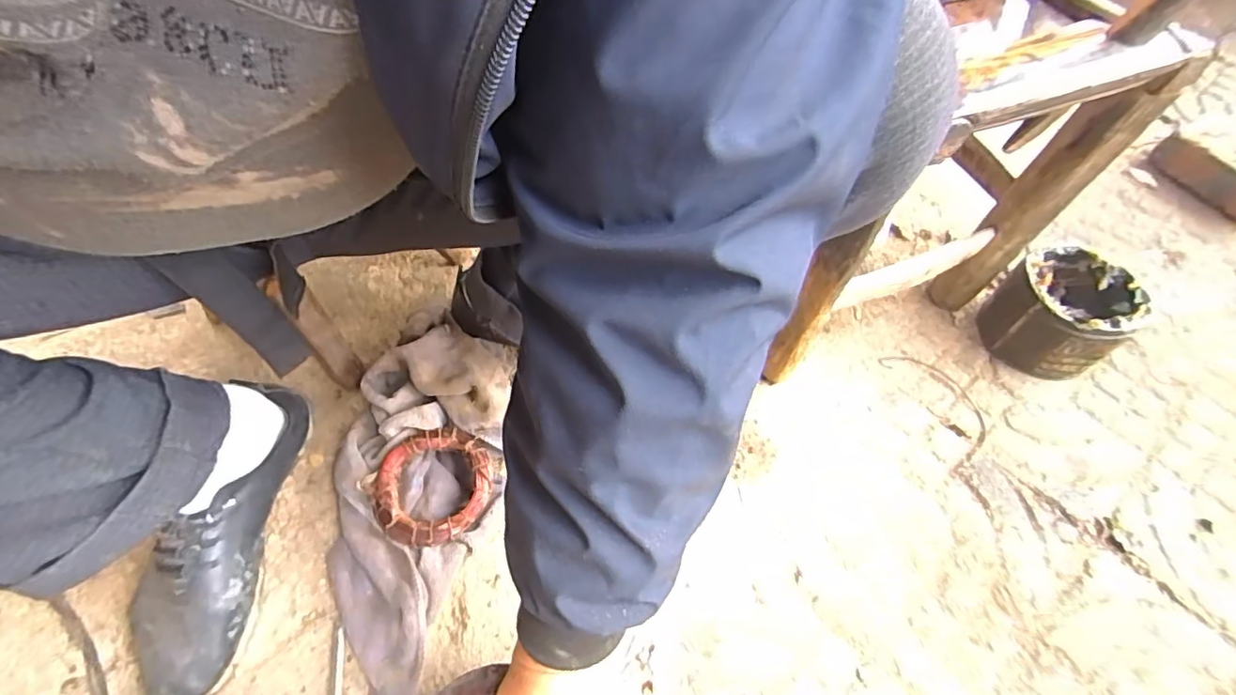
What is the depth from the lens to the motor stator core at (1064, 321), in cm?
61.1
